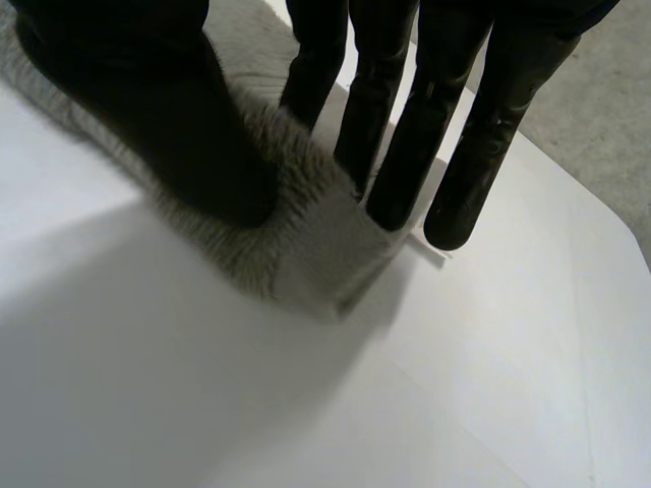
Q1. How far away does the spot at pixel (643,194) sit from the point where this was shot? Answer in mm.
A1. 543 millimetres.

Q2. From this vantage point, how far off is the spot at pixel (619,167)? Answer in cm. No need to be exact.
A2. 54 centimetres.

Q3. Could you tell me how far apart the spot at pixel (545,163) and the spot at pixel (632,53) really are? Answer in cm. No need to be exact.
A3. 16 centimetres.

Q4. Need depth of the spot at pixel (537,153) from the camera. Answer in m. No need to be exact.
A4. 0.55 metres.

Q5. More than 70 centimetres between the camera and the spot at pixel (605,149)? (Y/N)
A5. N.

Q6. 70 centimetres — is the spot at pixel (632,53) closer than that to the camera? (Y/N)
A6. Y.

